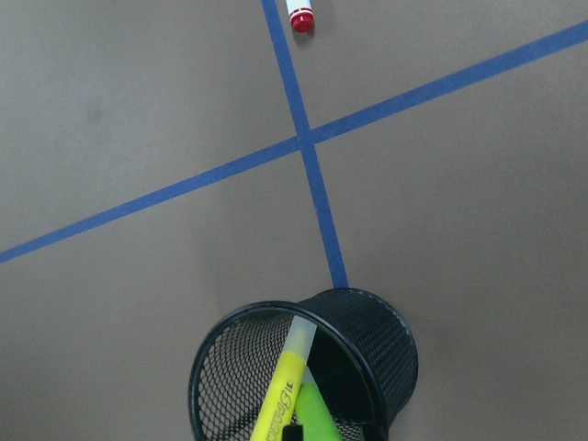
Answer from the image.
The surface at (57, 231) appears at a camera distance of 375 millimeters.
The surface at (482, 252) appears at a camera distance of 233 millimeters.
The surface at (555, 96) appears at a camera distance of 221 millimeters.
The surface at (243, 161) appears at a camera distance of 298 millimeters.
The surface at (83, 348) appears at a camera distance of 355 millimeters.
The surface at (341, 131) appears at a camera distance of 269 millimeters.
distance from the surface at (243, 161) to the surface at (57, 231) is roughly 197 millimeters
